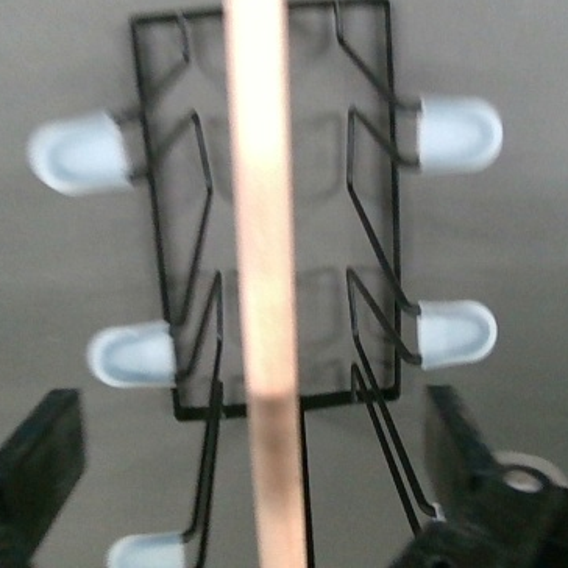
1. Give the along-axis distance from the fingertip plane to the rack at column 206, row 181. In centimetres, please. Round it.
approximately 17 centimetres
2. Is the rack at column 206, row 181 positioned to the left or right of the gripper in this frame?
left
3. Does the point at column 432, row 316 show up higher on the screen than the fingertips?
yes
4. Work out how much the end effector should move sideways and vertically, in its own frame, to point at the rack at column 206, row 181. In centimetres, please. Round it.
left by 4 centimetres, then up by 6 centimetres
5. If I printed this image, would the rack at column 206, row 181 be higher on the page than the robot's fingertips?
yes
